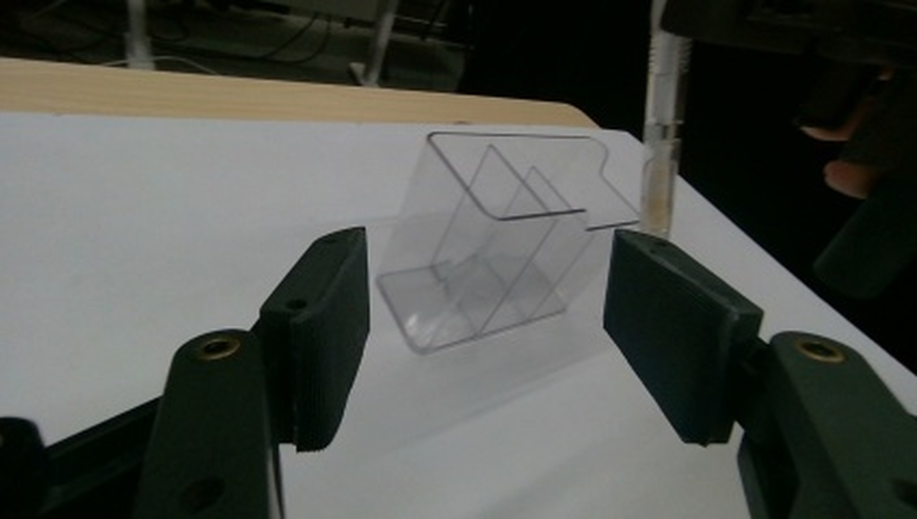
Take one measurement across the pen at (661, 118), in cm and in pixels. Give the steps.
Actual size: about 1.1 cm
Endpoints: (646, 117), (683, 120)
Size in pixels = sqrt((683 - 646)^2 + (120 - 117)^2) = 37 px
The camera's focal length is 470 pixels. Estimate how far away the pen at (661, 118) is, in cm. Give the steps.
Depth = focal length * actual size / size in pixels = 470 * 1.1 / 37 = 14.0 cm
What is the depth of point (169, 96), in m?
0.365
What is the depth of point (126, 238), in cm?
24.0
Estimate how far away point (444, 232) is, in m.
0.217
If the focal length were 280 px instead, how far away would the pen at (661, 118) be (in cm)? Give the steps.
Depth = focal length * actual size / size in pixels = 280 * 1.1 / 37 = 8.3 cm
